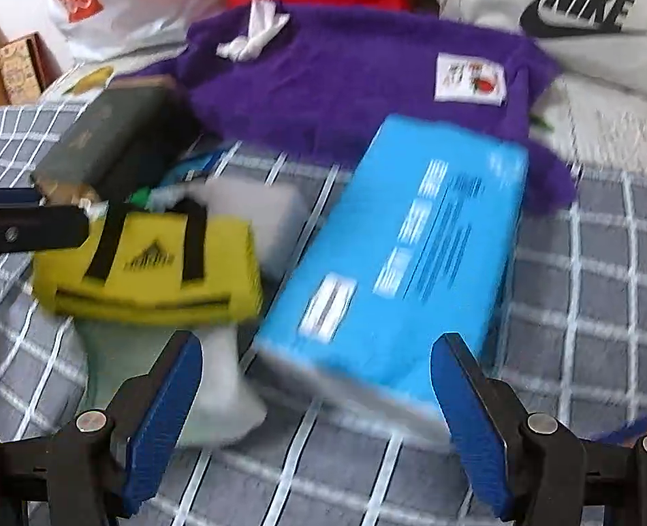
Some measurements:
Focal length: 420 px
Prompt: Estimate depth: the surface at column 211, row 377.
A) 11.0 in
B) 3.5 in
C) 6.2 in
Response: C)

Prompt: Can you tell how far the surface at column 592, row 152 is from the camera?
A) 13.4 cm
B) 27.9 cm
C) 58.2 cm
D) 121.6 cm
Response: B)

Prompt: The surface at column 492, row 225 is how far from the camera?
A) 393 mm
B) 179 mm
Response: B)

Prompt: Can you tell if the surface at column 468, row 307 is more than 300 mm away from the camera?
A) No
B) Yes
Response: A)

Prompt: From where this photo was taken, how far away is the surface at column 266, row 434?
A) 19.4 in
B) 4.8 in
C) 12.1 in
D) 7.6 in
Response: D)

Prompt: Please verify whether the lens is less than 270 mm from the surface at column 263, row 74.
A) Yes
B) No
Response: B)

